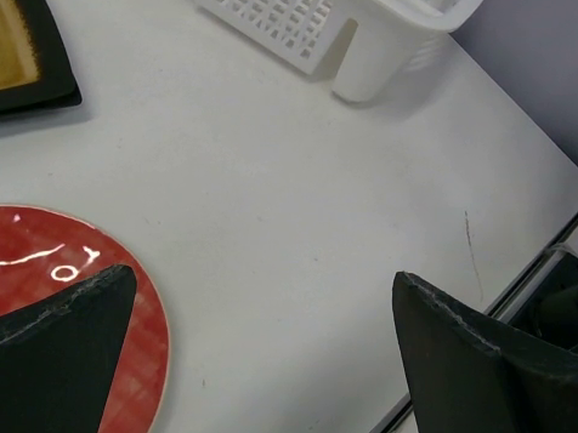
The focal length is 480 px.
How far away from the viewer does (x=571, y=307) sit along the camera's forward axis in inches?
16.35

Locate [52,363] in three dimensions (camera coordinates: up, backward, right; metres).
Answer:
(-0.030, -0.096, -0.048)

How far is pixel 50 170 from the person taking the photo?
0.39 meters

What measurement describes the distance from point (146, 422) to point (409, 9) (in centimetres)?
37.8

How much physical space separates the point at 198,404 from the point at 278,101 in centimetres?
30.9

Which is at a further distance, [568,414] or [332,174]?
[332,174]

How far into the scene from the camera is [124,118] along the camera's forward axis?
432 mm

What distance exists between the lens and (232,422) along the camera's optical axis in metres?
0.34

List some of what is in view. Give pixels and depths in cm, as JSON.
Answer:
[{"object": "rack", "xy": [377, 4], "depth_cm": 40.2}]

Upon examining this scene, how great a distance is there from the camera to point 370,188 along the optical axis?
488 mm

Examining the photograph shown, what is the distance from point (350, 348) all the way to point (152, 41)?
1.171 ft

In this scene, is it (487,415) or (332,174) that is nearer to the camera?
(487,415)

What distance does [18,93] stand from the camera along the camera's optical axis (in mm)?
370

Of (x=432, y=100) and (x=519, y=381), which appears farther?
(x=432, y=100)

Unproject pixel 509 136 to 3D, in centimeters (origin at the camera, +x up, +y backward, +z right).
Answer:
(10.0, -60.3, 27.6)

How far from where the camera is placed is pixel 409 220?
0.48m

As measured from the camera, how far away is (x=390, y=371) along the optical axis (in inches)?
15.73

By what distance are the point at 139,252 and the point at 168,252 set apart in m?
0.02
